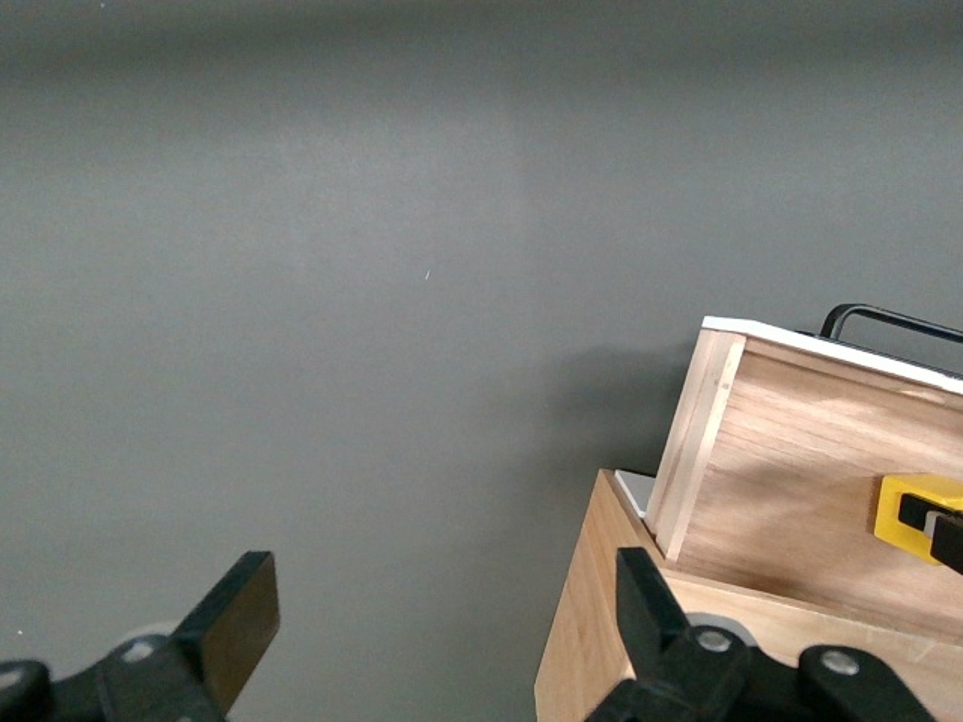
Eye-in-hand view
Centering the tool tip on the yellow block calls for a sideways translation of 323 mm right.
